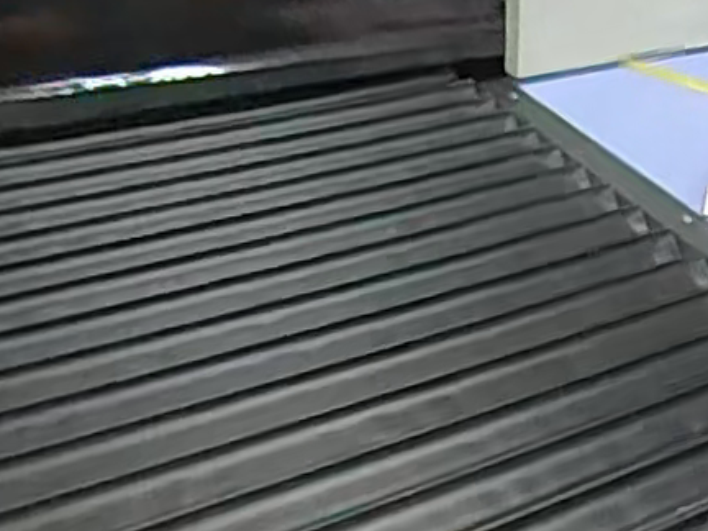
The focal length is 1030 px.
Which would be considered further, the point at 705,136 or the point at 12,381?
the point at 705,136

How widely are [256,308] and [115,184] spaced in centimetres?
19.8

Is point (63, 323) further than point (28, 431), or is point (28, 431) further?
point (63, 323)

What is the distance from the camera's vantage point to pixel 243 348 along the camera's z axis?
28.19 inches

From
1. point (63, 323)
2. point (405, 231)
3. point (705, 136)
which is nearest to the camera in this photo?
point (63, 323)

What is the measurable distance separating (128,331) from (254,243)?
0.13 meters

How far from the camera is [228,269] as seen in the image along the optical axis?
0.79 meters

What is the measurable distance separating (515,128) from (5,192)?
43.0 centimetres

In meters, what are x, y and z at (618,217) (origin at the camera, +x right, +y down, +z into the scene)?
(0.216, -0.041, 0.826)

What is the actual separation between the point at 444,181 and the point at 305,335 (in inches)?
9.08

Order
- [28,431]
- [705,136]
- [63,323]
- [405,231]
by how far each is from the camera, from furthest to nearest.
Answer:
[705,136] > [405,231] > [63,323] > [28,431]

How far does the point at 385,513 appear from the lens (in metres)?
0.57

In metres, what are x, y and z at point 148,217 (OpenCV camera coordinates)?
(-0.157, -0.036, 0.860)

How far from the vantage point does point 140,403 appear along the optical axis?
2.195ft

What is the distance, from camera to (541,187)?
2.856 feet

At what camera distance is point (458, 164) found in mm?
913

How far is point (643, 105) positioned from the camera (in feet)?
3.24

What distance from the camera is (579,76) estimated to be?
1.05 meters

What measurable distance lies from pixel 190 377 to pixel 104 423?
62 millimetres

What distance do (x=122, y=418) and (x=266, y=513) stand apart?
0.13 meters

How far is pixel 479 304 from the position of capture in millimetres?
748

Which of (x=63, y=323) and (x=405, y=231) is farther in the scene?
(x=405, y=231)

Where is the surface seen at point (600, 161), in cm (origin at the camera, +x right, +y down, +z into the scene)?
(21.9, -9.4, 90.2)
